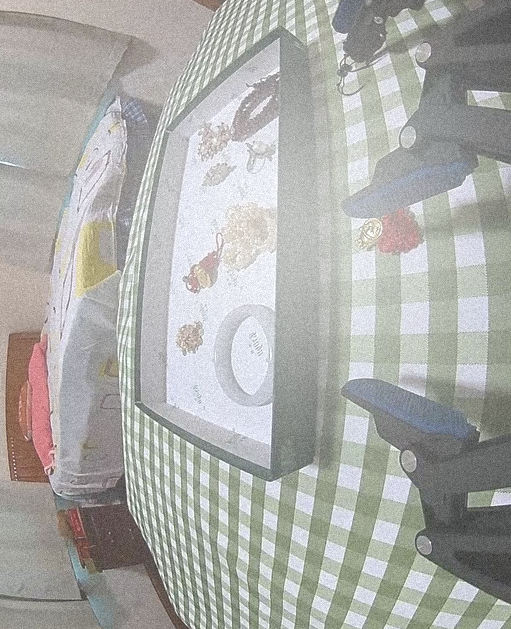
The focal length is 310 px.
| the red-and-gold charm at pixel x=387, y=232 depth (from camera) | 134 mm. |
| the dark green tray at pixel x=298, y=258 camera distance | 161 mm. |
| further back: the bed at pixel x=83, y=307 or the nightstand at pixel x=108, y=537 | The nightstand. |
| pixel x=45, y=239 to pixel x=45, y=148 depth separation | 432 mm. |
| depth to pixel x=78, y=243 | 600 mm. |
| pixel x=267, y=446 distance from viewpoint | 190 mm. |
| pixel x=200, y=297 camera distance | 273 mm. |
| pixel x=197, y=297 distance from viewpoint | 278 mm. |
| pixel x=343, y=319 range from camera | 161 mm. |
